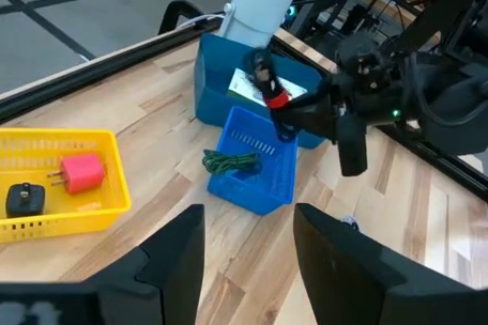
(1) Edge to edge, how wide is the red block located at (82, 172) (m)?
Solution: 0.042 metres
